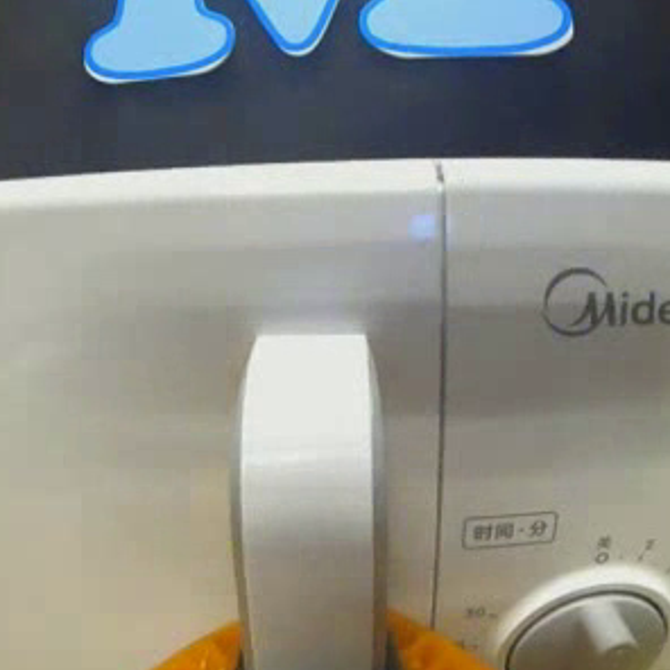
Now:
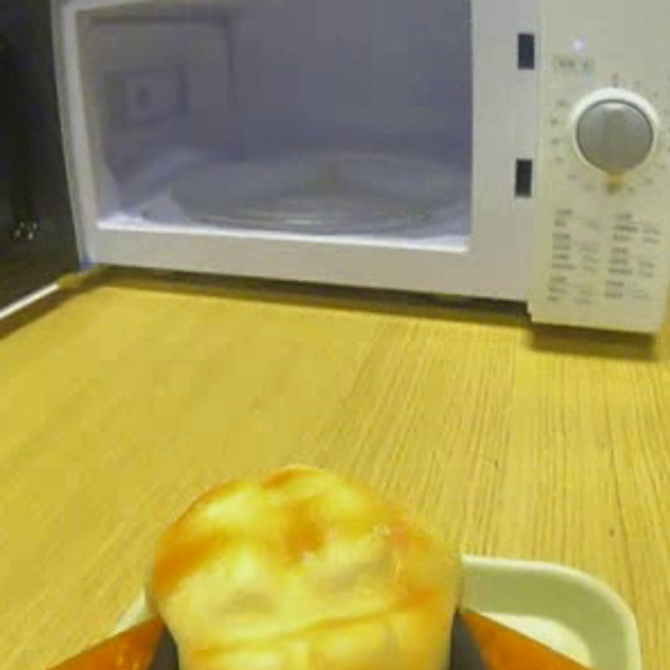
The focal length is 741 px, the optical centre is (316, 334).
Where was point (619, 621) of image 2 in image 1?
out of view
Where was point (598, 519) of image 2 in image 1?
out of view
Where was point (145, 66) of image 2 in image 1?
out of view
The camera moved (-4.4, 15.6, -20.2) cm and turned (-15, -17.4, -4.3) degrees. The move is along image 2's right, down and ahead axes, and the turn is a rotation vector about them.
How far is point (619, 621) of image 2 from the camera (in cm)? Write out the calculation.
Match in image 1: out of view, so can't triangulate
Estimated depth ~ 17.2 cm
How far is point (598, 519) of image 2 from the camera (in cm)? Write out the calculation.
Match in image 1: out of view, so can't triangulate
Estimated depth ~ 26.7 cm
